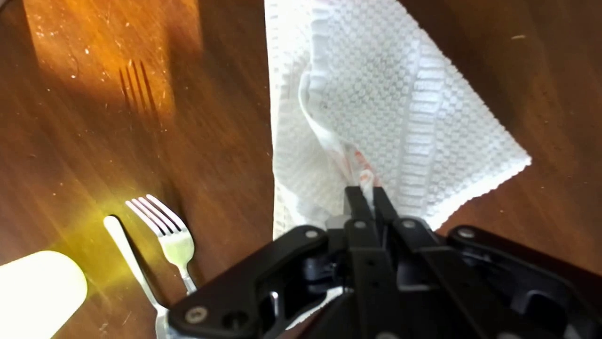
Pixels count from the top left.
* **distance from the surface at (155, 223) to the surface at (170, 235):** 1.5 centimetres.
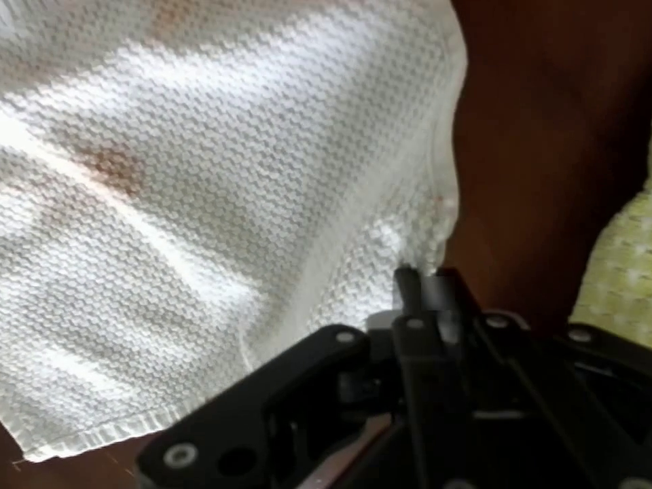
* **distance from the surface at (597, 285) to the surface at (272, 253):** 13.9 centimetres.
